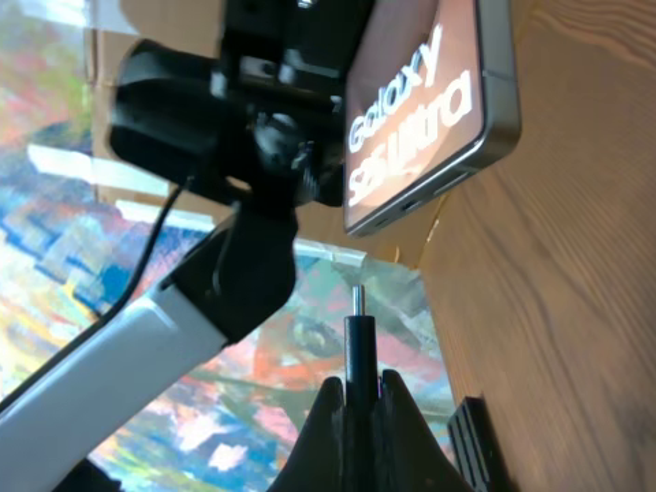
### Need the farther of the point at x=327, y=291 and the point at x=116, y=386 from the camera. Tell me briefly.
I think the point at x=327, y=291.

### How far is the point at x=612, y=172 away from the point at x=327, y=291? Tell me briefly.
They're about 24.6in apart.

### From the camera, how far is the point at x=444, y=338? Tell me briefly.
It's about 26.3in away.

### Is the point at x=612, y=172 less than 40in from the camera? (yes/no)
yes

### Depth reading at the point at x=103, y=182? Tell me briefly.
About 30.9in from the camera.

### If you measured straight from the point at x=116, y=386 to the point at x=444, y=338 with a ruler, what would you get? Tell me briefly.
I'd say 20.1in.

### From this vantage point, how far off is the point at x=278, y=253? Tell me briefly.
About 10.0in from the camera.

